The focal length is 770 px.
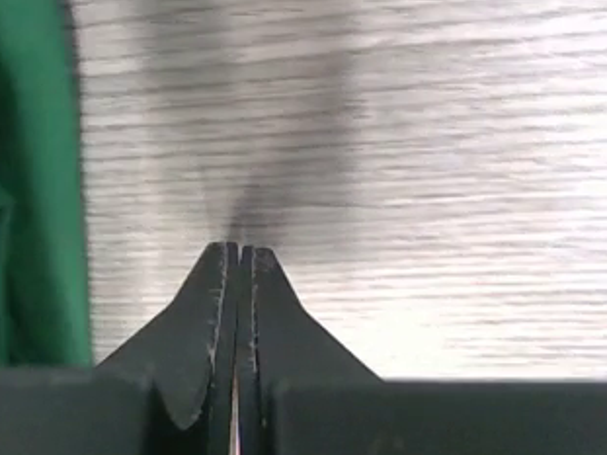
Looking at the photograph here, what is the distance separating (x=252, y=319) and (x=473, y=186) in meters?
0.058

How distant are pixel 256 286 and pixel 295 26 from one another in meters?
0.045

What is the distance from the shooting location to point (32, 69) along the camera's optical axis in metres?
0.133

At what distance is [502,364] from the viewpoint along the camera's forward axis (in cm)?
16.5

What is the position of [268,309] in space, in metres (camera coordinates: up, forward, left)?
(-0.011, 0.106, 0.005)

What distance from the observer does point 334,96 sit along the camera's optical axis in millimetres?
135

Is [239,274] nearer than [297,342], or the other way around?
[297,342]

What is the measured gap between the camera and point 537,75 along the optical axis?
130 mm

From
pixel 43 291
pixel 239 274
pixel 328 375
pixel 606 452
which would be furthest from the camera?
pixel 43 291

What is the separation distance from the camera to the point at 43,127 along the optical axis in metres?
0.139

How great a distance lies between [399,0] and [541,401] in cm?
10.0

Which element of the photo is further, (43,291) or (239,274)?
(43,291)

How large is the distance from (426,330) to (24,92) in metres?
0.093

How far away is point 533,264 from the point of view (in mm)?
151

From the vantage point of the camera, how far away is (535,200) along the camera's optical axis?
143 mm

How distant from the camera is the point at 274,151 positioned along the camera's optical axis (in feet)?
0.467

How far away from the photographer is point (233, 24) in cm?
12.9

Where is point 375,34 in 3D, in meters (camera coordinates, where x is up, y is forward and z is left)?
(0.033, 0.128, -0.012)

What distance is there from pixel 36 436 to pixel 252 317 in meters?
0.071

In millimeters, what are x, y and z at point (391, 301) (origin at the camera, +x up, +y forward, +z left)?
(-15, 159, -18)

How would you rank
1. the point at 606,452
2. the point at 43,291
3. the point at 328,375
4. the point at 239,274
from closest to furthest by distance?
1. the point at 606,452
2. the point at 328,375
3. the point at 239,274
4. the point at 43,291

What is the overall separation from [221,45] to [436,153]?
43mm

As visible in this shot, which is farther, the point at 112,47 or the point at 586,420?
the point at 112,47
